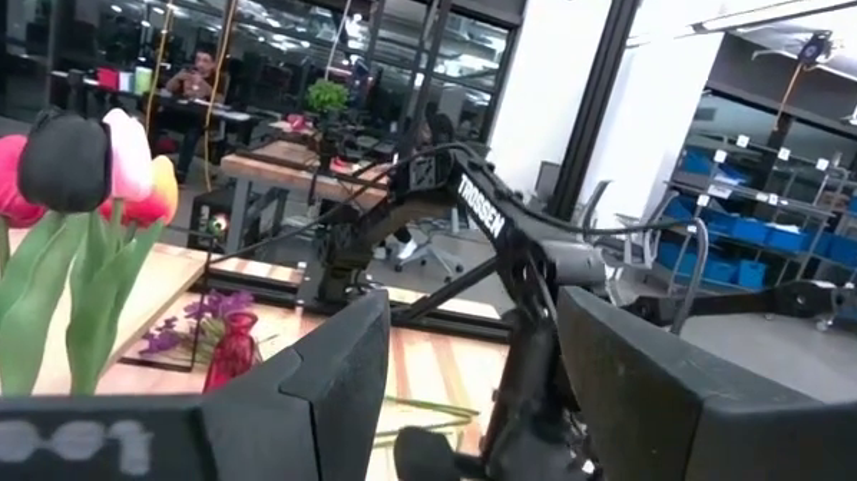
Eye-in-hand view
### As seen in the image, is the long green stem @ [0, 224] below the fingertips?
no

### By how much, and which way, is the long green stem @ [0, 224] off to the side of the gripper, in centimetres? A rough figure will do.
23 left

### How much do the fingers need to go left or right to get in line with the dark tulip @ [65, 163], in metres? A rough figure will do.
0.18 left

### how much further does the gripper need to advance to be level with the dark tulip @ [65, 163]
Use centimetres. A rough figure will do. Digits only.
11

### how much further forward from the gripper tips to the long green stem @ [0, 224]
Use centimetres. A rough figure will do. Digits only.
13

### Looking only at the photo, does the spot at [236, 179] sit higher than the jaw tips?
yes

